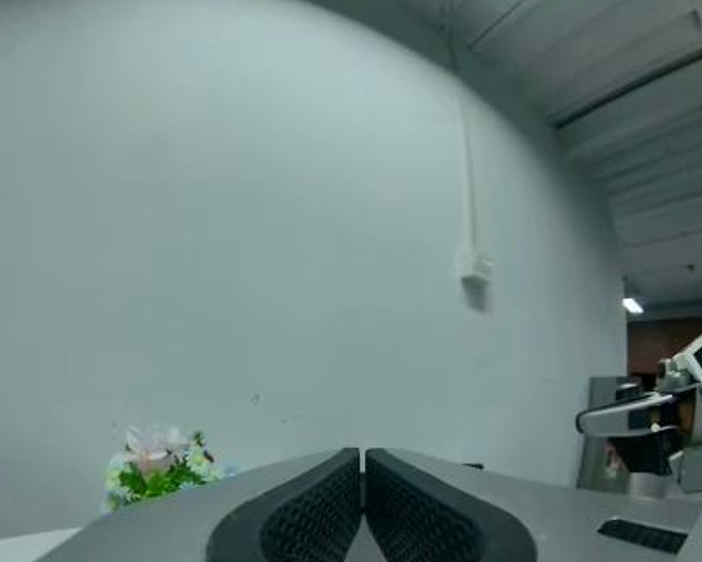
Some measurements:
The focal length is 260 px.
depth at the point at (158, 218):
424 mm
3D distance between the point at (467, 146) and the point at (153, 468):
1110 mm
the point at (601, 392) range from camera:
929 mm
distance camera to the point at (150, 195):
424 mm
